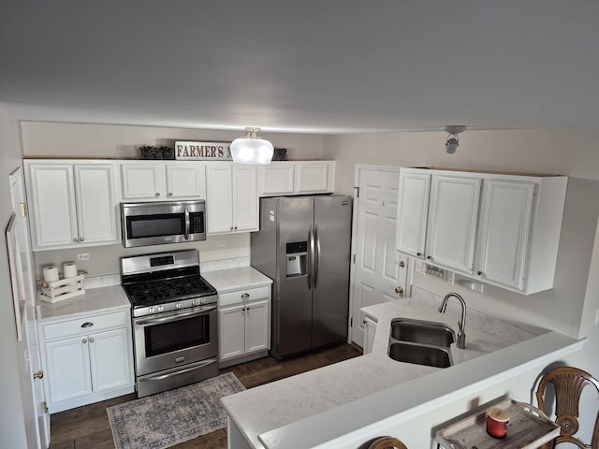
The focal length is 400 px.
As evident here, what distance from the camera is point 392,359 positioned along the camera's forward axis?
279 cm

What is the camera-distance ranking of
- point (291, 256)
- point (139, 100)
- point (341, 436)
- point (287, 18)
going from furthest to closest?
point (291, 256) > point (341, 436) > point (139, 100) > point (287, 18)

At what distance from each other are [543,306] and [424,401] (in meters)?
1.38

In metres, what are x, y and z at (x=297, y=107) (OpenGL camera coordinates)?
(-0.01, 0.39, -1.33)

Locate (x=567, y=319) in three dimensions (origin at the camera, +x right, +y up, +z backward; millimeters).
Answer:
(1797, -637, -2682)

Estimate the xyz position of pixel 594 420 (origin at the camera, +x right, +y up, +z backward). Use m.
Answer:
(2.07, -1.37, -2.80)

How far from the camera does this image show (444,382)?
221 cm

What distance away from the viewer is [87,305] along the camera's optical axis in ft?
11.6

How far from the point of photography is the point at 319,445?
1.71 metres

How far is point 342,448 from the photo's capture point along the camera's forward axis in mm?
1807

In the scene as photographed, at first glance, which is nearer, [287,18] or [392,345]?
[287,18]

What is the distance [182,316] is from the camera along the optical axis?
3766mm

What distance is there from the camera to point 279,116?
1.74 m

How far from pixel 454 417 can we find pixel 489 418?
18 centimetres

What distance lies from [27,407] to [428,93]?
2388mm

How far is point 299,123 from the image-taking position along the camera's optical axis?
7.14ft

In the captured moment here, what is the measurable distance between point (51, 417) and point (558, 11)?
4.29 m

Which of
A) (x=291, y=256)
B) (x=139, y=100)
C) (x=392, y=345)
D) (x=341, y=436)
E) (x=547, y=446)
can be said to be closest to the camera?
(x=139, y=100)

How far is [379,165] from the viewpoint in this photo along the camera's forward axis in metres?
4.18

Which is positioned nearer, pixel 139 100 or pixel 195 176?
pixel 139 100

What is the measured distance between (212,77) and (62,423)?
371 cm

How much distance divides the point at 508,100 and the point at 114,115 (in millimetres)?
1808

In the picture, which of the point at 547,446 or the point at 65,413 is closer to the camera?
the point at 547,446
